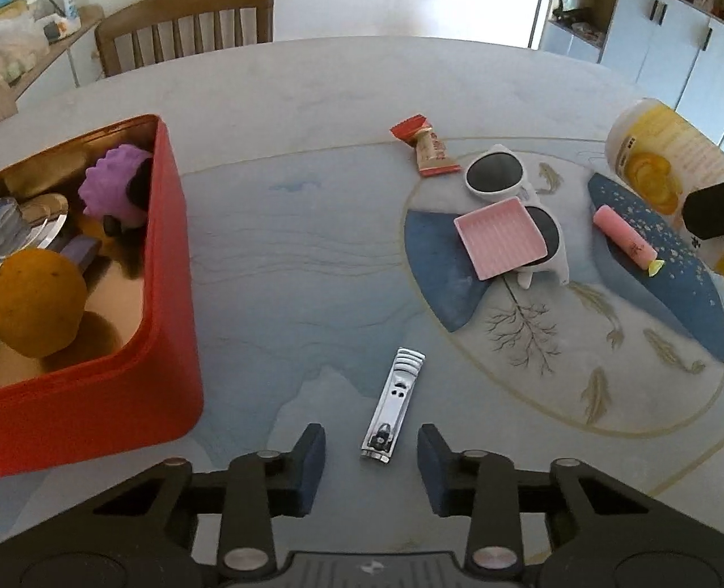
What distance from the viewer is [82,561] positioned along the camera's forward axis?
0.047m

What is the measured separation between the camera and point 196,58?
0.458m

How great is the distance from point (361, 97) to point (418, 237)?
0.201m

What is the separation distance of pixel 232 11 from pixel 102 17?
0.350 metres

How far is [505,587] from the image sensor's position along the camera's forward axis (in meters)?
0.048

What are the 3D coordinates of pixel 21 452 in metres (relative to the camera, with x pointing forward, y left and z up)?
(0.129, 0.148, -0.064)

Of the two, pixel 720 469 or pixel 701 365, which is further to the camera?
pixel 701 365

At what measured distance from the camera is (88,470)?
0.488 feet

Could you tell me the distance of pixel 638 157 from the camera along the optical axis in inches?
5.76

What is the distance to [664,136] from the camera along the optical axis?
0.443 feet

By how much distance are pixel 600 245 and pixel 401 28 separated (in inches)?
44.10

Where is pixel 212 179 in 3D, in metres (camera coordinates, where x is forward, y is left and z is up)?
(0.281, 0.106, 0.083)

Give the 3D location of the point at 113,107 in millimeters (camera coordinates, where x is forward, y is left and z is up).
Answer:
(378, 272, 212)

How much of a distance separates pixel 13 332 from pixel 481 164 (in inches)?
11.70

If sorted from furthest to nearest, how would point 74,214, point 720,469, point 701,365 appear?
point 74,214 → point 701,365 → point 720,469

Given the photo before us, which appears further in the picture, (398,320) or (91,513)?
(398,320)

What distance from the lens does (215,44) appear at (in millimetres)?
921

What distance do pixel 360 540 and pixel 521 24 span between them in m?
1.508

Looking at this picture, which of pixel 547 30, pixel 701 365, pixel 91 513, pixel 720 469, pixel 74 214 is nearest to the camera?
pixel 91 513

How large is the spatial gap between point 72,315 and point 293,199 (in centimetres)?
15.3

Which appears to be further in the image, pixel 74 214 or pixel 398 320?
pixel 74 214

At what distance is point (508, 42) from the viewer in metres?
1.184

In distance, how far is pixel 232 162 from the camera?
29.5cm
